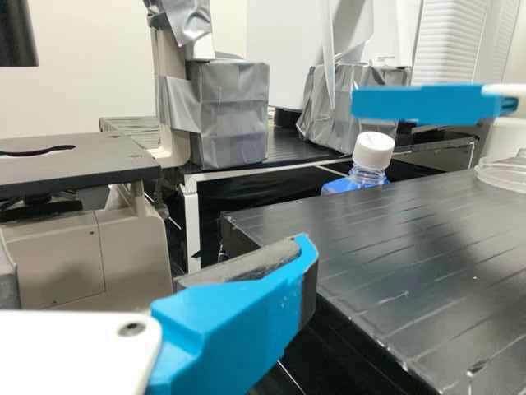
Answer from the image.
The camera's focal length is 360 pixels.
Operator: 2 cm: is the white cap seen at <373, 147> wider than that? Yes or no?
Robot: Yes
